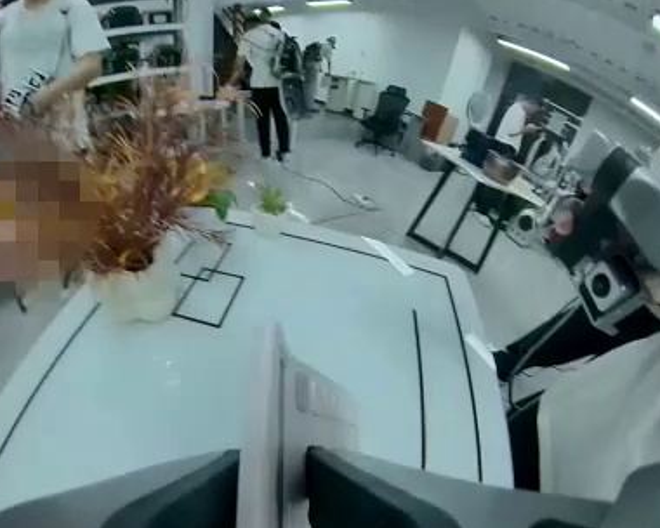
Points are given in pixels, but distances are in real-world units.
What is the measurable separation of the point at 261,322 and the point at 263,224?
0.627ft

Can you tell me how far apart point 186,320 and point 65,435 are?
19.0cm

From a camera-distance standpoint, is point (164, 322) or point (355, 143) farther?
point (355, 143)

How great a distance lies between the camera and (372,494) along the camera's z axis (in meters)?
0.06

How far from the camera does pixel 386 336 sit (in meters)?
0.34

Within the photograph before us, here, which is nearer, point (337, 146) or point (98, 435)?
point (98, 435)

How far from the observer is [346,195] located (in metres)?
2.66

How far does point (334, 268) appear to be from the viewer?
0.42 m

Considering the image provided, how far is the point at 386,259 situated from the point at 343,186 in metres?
2.48

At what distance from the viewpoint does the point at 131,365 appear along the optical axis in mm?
217

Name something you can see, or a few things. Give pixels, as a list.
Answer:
- calculator (270, 402)

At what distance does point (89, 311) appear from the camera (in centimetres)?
25.0

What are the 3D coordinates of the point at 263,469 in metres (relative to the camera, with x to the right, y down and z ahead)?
(-0.018, 0.063, 0.063)

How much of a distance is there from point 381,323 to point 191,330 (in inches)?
9.68

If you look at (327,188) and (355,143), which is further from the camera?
(355,143)

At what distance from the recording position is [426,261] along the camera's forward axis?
50.1 centimetres

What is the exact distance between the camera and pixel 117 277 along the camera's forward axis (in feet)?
0.69

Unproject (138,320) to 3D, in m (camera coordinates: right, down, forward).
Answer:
(-0.234, 0.061, 0.262)
